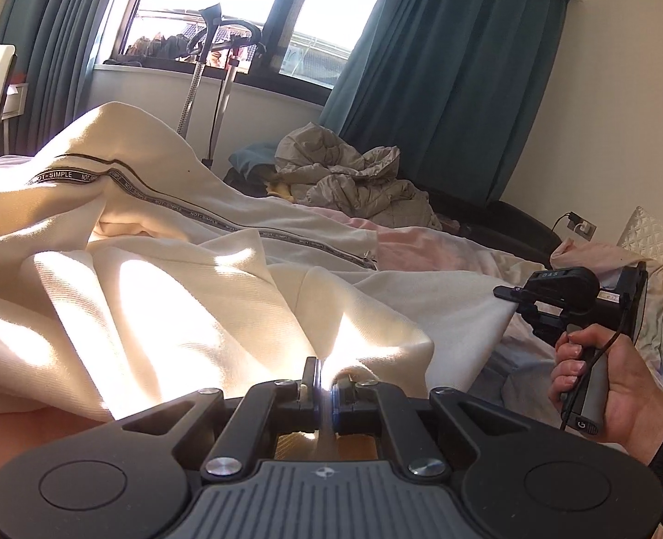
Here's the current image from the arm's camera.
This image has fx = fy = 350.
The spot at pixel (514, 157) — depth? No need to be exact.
1.9 m
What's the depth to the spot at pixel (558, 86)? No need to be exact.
1.6 m
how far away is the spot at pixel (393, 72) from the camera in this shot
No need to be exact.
1.5 m
